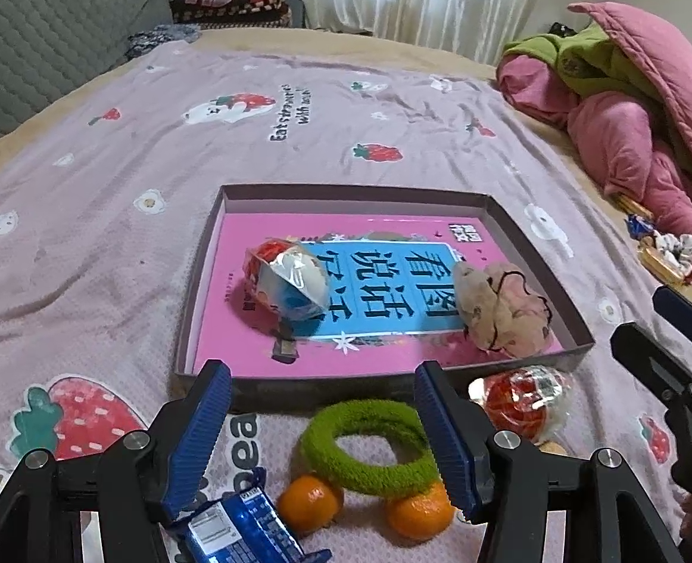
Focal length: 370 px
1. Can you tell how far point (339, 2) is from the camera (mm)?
2077 millimeters
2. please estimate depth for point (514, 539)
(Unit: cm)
4.9 centimeters
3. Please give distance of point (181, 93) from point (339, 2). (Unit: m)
2.229 meters
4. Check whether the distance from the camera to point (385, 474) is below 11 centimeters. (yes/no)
no
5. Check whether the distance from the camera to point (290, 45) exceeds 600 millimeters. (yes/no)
yes
